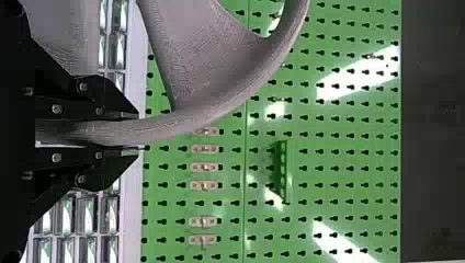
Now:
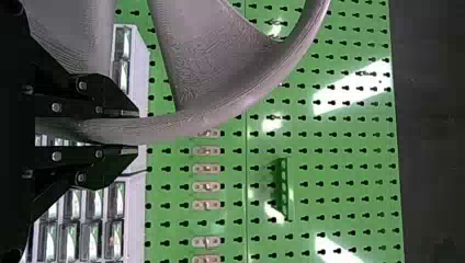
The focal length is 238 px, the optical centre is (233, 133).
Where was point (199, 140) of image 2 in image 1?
hidden
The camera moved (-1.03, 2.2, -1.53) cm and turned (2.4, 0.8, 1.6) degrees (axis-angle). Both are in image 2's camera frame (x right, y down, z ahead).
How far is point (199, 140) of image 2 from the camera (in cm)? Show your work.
Same point in image 1: hidden, so can't triangulate
Depth ≈ 64.3 cm
